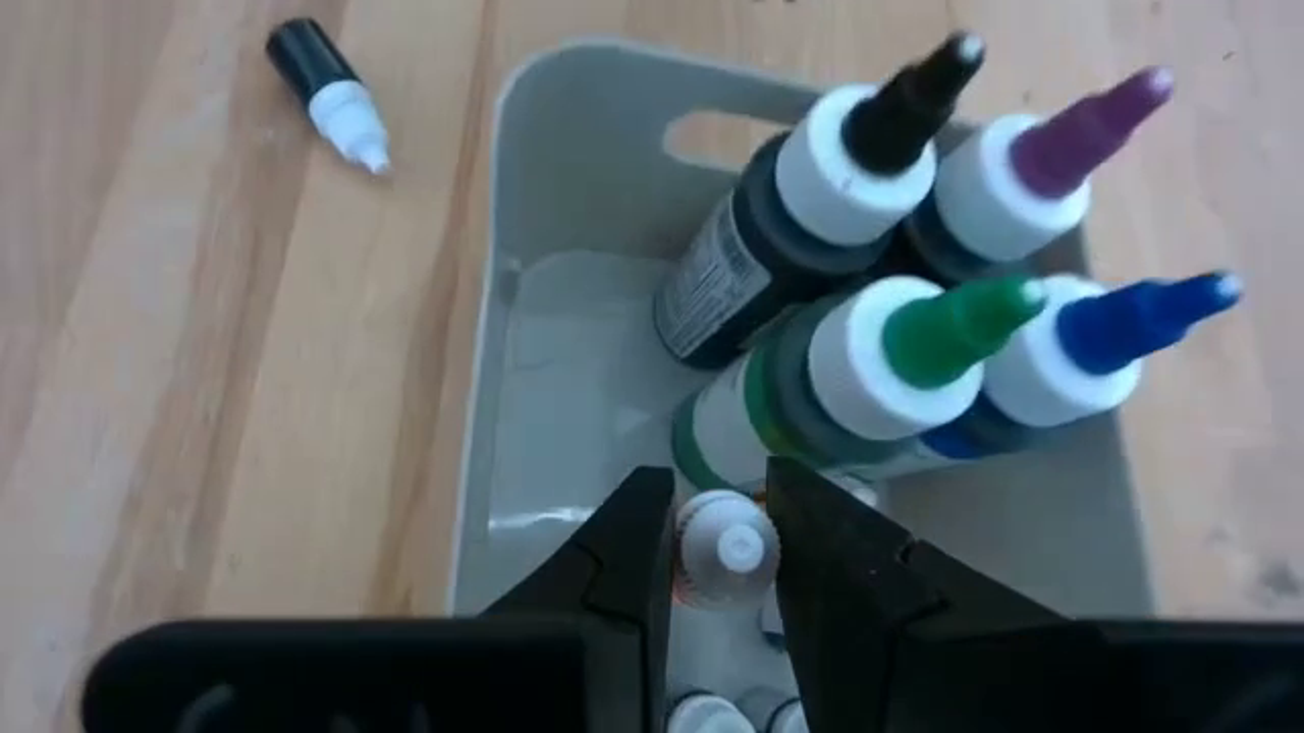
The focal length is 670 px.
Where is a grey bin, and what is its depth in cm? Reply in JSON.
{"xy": [604, 202], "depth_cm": 18.2}
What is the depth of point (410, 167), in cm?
20.3
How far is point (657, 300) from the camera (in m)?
0.203
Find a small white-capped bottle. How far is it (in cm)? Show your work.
Location: (726, 536)
Edges: (727, 491), (727, 607)
Size in the image = 607 - 491 = 116 px
True size ≈ 1.6 cm
Distance = focal length × true size / size in the image = 670 × 1.6 / 116 = 9.2 cm
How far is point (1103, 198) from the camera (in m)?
0.280
